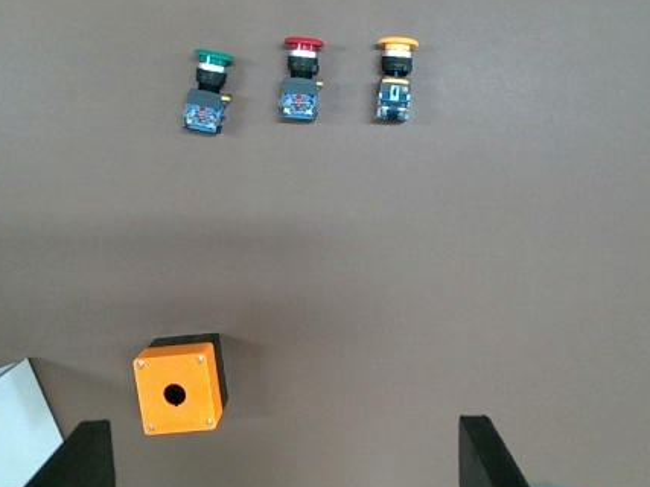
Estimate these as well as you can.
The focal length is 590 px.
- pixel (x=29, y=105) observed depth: 59.3 cm
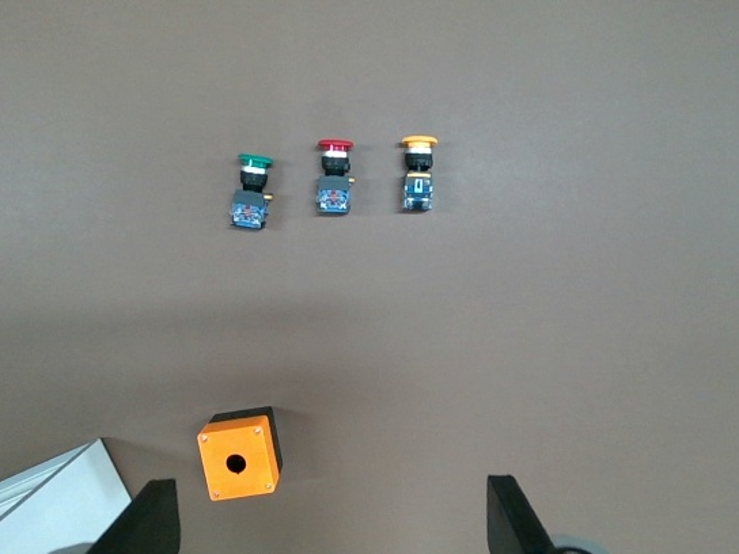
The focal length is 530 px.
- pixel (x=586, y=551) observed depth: 10.4 cm
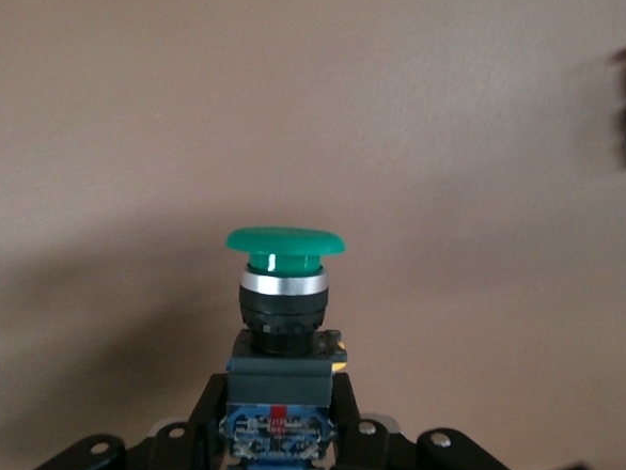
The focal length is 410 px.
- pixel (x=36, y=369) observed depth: 30.2 cm
